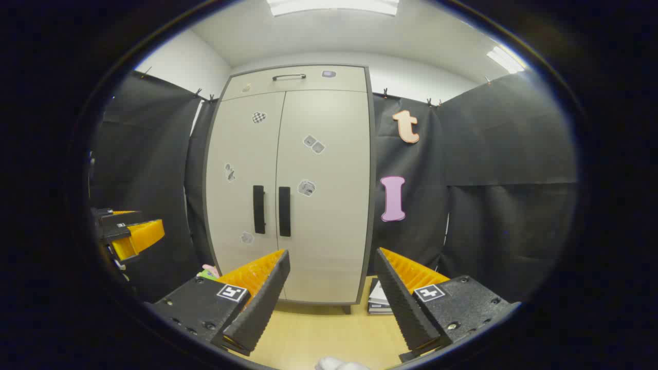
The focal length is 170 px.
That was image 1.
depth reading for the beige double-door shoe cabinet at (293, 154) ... 17 inches.
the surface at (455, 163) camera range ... 36 inches.
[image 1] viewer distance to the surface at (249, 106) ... 17 inches.
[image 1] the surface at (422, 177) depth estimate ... 39 inches.
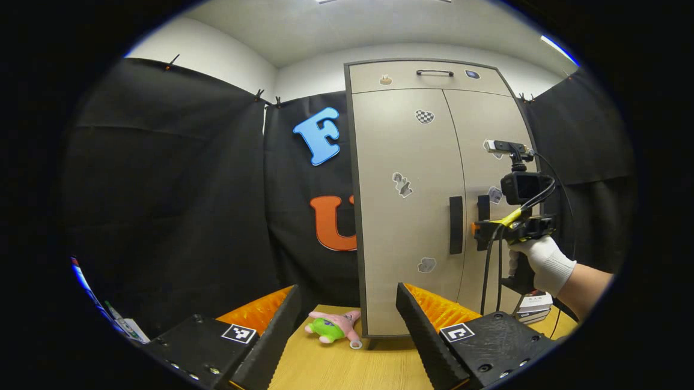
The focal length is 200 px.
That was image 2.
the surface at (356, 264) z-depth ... 35 inches.
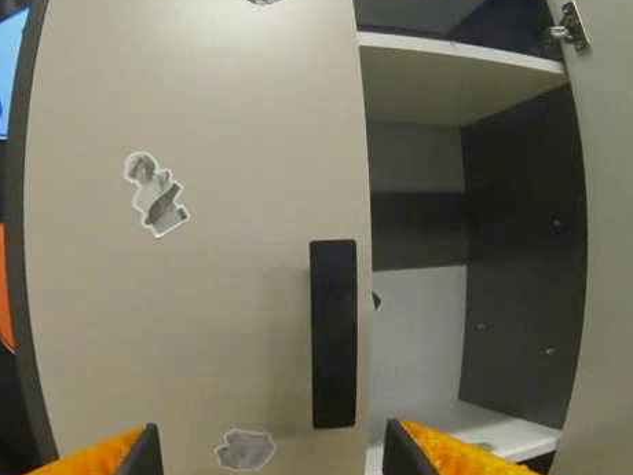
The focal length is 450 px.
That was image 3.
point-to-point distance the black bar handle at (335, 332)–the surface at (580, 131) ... 13 inches.
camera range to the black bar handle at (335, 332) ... 11 inches.
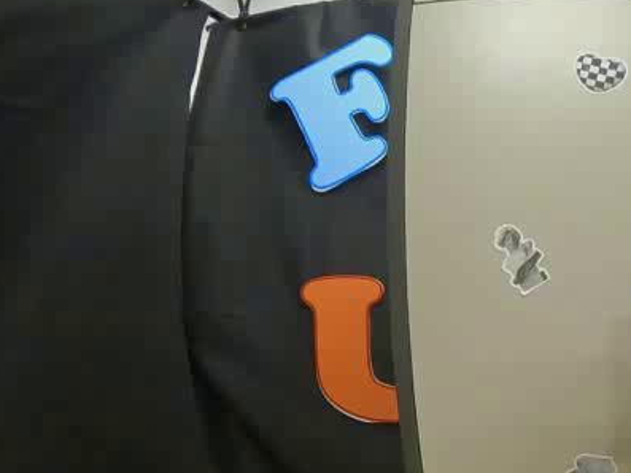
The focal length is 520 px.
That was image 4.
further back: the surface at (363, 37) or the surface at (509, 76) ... The surface at (363, 37).
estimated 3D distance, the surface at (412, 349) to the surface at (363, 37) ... 31 inches.
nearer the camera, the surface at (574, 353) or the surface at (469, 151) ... The surface at (574, 353).
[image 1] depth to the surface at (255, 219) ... 16 inches.
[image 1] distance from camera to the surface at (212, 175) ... 17 inches.
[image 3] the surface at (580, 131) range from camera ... 14 inches.
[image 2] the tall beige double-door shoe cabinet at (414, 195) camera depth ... 16 inches.
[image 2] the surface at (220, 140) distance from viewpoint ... 26 inches.
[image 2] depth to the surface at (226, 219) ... 27 inches.
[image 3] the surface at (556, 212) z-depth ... 17 inches.
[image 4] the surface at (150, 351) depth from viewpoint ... 35 inches.
